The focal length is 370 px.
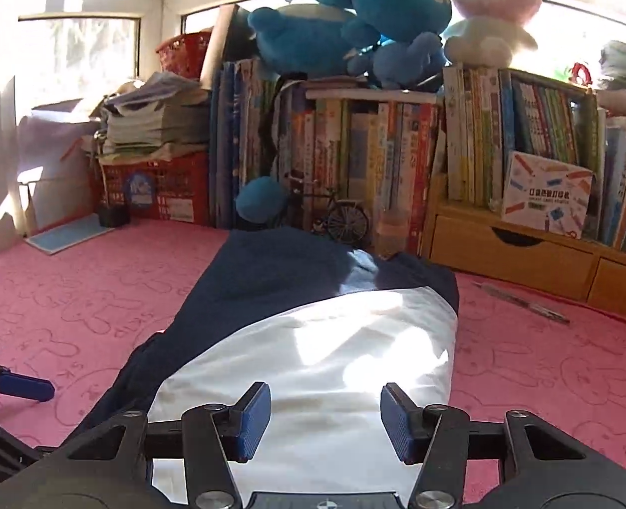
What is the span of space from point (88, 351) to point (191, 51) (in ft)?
1.738

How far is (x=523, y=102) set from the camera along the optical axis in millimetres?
449

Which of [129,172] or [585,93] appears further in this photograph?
[129,172]

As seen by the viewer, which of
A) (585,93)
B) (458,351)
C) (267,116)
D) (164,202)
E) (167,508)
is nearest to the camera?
(167,508)

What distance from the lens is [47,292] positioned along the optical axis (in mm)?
426

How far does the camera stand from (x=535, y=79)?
0.428 metres

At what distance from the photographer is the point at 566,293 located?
0.429 m

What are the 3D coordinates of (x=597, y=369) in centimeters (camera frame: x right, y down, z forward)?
(30.0, 11.1, 29.8)

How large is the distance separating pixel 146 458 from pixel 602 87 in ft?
2.055

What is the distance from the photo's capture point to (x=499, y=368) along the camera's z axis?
309mm

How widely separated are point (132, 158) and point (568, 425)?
0.683 metres

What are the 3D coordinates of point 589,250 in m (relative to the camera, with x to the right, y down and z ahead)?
(0.366, -0.018, 0.402)

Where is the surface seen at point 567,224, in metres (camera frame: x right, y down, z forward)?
(0.331, -0.050, 0.410)

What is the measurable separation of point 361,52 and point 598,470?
1.926 feet

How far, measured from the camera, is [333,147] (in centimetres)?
56.3

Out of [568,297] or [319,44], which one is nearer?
[568,297]

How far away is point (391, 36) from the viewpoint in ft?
1.584

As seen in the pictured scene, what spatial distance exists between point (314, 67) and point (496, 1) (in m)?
0.304

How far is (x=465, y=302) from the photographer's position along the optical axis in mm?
423

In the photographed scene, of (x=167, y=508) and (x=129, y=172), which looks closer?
(x=167, y=508)

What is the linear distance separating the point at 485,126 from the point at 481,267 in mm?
207

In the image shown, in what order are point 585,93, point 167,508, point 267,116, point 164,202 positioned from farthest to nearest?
point 164,202 > point 267,116 > point 585,93 > point 167,508

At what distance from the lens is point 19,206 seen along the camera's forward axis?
23.76 inches
